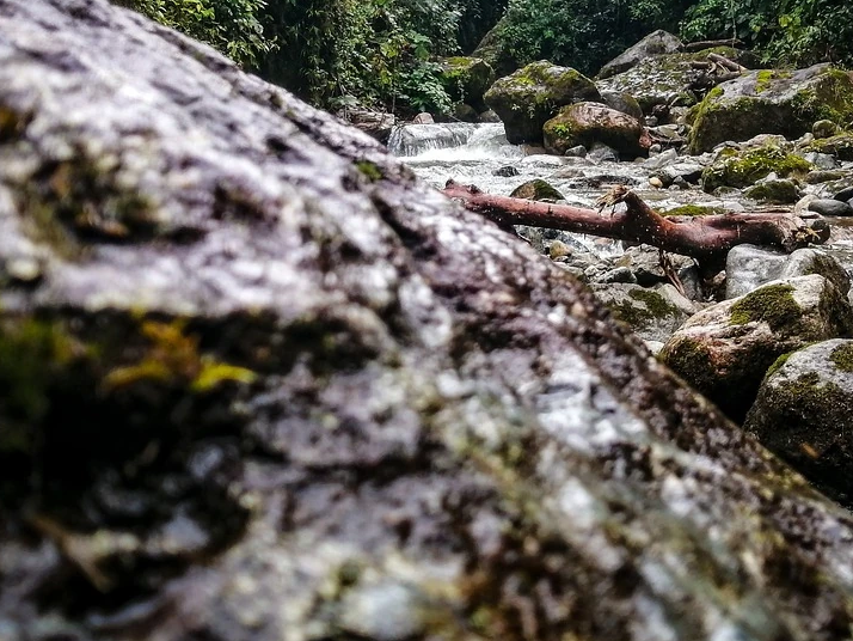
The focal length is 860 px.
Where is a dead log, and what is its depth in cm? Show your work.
Position in the image: (644, 225)
Opposite edges: (442, 191), (822, 240)
Apparent size = sqrt((822 - 442)^2 + (240 - 191)^2) = 383 px
Physical size ≈ 204.1 cm
Distance = focal length * physical size / apparent size = 860 * 204.1 / 383 = 458.3 cm
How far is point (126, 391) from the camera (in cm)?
109.4
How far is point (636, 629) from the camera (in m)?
1.13
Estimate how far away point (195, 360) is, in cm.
112.3
